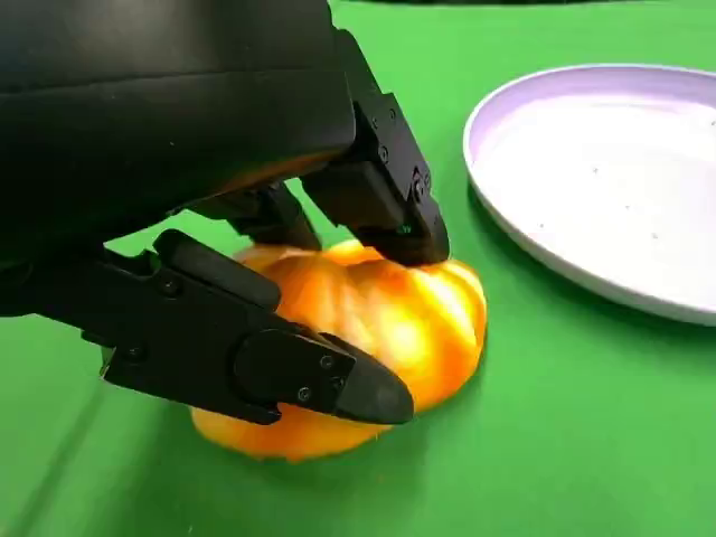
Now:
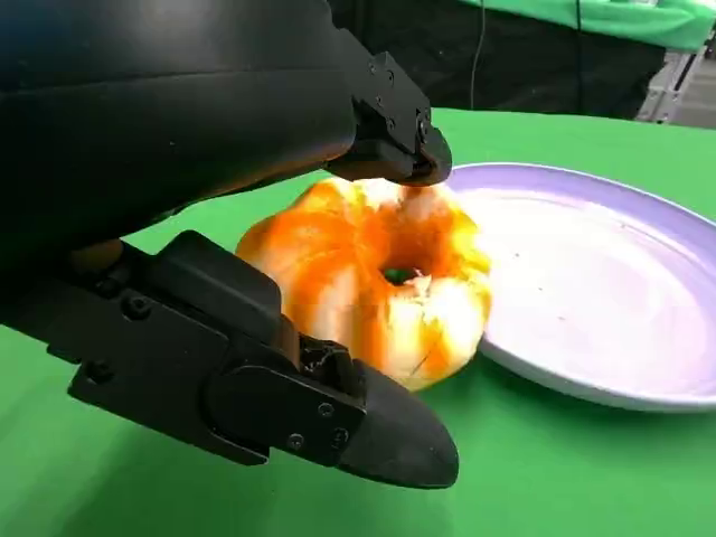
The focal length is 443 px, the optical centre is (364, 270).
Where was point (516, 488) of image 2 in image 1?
[584, 400]
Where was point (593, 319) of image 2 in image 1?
[687, 237]
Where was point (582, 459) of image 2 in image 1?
[657, 377]
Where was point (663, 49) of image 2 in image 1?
out of view
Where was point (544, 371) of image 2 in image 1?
[620, 291]
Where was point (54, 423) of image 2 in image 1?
hidden
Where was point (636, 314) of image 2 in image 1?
out of view
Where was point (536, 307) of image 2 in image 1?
[621, 225]
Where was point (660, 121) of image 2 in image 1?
out of view
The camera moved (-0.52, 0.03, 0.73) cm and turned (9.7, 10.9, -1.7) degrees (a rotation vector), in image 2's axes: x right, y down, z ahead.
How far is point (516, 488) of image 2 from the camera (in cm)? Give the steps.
Match in image 1: (584, 400)
Lens distortion: small
With the camera's turn undone = (584, 400) rotated by (-9.7, -10.9, 1.7) degrees = (492, 479)
Disparity in x = 492 − 516 = -24 px
Pixels from centre = 492 − 364 = 128 px
Depth = (focal length × move right − pixels from centre × move ahead) / disparity = (443 × (-0.52) − 128 × 0.73) / (-24) = (-230.36 − 93.44) / (-24) = -323.8 / (-24) = 13.5 cm
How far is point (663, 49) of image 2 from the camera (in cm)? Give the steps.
Match in image 1: out of view, so can't triangulate
Depth by eye ≈ 82.5 cm
